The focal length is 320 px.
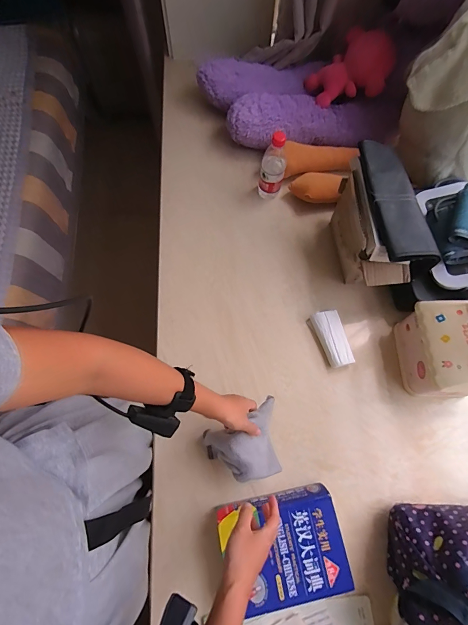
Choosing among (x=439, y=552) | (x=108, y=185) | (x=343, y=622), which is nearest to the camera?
(x=439, y=552)

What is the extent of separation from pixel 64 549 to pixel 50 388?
12.7 centimetres

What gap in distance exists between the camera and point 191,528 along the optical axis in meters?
0.602

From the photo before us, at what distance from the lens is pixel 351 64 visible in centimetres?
86.4

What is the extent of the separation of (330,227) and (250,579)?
755mm

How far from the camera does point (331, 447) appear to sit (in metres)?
0.667

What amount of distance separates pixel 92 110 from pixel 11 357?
75.48 inches

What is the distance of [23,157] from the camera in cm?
113.3

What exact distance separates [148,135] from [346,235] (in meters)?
1.647

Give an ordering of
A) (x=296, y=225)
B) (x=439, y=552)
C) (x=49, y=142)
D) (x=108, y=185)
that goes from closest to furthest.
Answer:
1. (x=439, y=552)
2. (x=296, y=225)
3. (x=49, y=142)
4. (x=108, y=185)

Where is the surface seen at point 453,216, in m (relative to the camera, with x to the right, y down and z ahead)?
(0.467, -0.205, 0.682)

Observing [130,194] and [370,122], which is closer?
[370,122]

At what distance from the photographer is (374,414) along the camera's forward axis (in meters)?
0.694

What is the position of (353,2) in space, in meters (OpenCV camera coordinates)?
(0.340, -0.879, 0.911)

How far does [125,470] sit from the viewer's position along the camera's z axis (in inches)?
19.63

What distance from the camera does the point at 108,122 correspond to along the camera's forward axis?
1.773m

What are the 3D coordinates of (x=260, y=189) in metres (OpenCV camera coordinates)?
(0.074, -0.340, 0.884)

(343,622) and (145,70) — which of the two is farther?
(145,70)

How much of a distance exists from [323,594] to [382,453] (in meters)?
0.272

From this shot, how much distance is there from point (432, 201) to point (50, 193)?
4.147ft

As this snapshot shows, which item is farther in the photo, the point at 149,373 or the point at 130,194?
the point at 130,194

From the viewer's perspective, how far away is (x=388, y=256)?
62.0cm

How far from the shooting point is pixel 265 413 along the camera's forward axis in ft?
1.921
